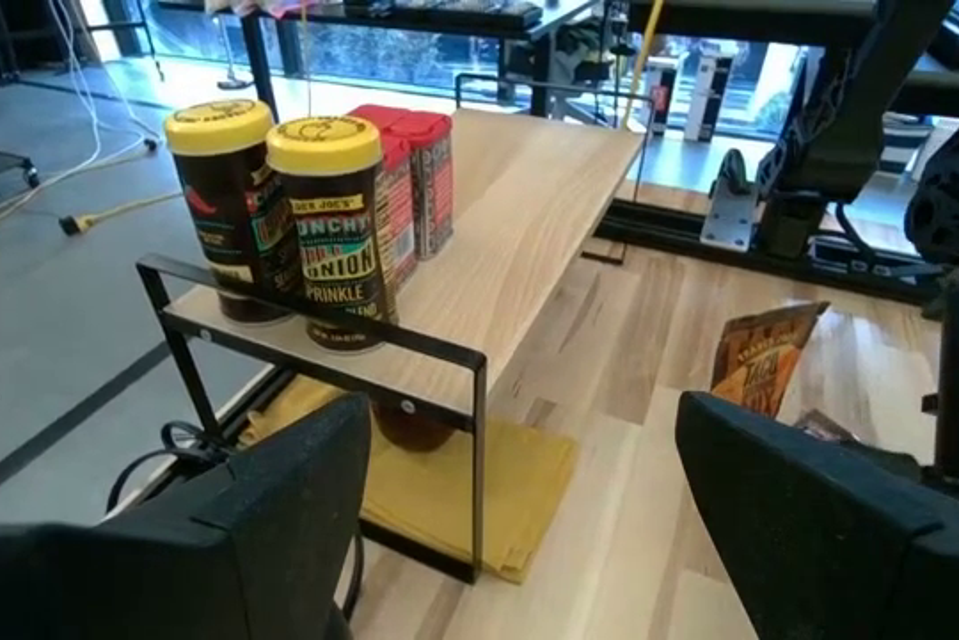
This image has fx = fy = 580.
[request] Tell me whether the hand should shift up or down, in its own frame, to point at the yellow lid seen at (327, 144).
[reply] up
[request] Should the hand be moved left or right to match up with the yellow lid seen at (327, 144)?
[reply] left
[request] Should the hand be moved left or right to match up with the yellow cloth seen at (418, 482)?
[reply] left
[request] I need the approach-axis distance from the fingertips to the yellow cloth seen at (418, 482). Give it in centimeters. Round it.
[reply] 25
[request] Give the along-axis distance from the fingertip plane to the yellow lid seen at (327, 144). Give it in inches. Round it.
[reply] 6
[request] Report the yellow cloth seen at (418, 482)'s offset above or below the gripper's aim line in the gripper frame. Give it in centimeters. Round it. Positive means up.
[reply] -19
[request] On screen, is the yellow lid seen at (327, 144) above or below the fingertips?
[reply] above
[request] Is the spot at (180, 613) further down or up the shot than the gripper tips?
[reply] down
